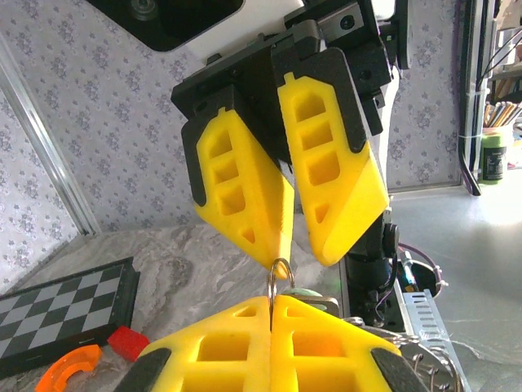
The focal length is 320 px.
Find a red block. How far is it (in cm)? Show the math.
Pixel: (127, 343)
Opposite edges: (118, 354), (135, 331)
Span in pixels = sqrt((135 - 118)^2 + (354 - 331)^2) = 29 px
True span: about 4.1 cm
Depth = focal length * true span / span in pixels = 320 * 4.1 / 29 = 45.2 cm
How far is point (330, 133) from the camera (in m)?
0.11
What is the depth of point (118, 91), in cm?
76.4
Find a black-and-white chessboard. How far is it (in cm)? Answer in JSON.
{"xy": [71, 312], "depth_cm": 53.4}
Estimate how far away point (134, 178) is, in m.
0.87
